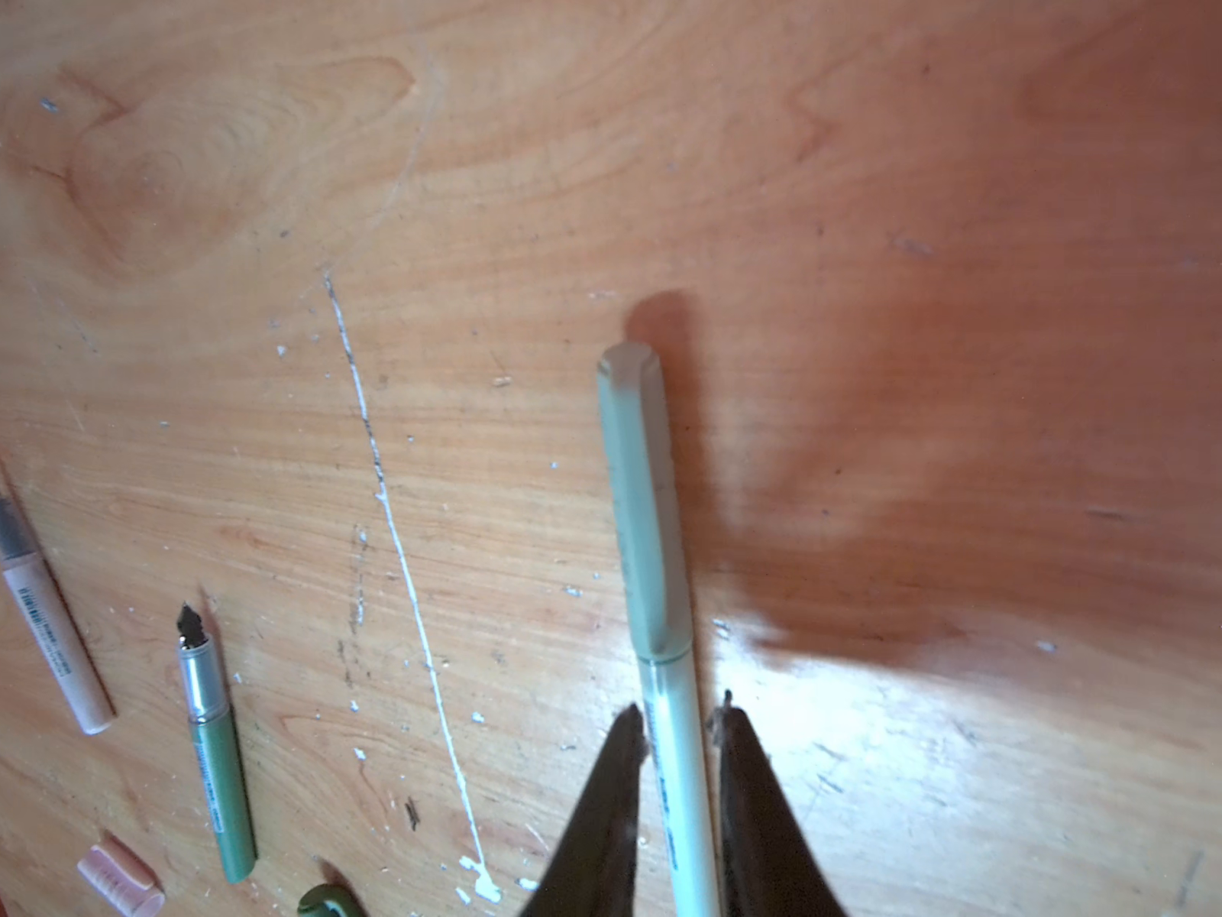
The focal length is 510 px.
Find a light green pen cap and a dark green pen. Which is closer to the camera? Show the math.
Light green pen cap: at (633, 396), depth: about 9.5 cm
Dark green pen: at (205, 689), depth: about 19.1 cm
Depths: 9.5 < 19.1
Closer to the camera: light green pen cap
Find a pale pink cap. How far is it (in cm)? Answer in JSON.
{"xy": [114, 870], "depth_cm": 28.0}
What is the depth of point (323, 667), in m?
0.171
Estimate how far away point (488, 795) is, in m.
0.152
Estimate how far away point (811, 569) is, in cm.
9.8
